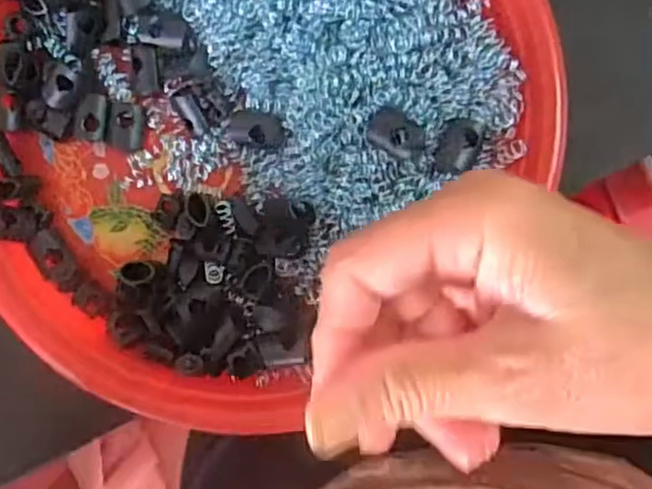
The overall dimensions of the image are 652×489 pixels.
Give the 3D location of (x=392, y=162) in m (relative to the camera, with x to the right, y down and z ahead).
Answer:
(0.025, -0.032, 0.254)

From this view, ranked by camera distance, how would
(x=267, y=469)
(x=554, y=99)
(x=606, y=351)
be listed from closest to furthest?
(x=606, y=351), (x=554, y=99), (x=267, y=469)

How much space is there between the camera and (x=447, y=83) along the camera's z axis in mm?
255

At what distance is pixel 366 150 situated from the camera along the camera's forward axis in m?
0.255

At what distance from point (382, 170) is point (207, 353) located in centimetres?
9.8

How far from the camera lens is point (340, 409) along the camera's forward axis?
0.586 ft

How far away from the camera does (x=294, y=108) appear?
0.254 meters

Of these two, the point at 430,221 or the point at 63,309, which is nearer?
the point at 430,221

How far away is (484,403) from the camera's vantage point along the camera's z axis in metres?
0.180

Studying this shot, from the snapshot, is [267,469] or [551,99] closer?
[551,99]

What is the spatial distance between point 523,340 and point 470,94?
0.112m

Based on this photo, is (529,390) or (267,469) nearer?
(529,390)

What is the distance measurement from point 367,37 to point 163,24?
83 mm

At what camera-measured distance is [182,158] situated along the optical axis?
0.880 ft

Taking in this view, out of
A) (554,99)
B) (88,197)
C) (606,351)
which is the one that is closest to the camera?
(606,351)

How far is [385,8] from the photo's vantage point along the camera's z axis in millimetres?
253

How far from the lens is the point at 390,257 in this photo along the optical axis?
0.191m

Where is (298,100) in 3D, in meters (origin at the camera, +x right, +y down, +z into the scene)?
(-0.011, -0.057, 0.254)

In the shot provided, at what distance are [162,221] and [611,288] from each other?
0.171 m

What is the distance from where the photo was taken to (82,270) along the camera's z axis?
274 millimetres

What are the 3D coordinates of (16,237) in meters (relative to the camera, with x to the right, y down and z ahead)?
(-0.129, -0.003, 0.264)

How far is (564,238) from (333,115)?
0.108 meters

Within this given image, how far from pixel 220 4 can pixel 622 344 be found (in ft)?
0.597
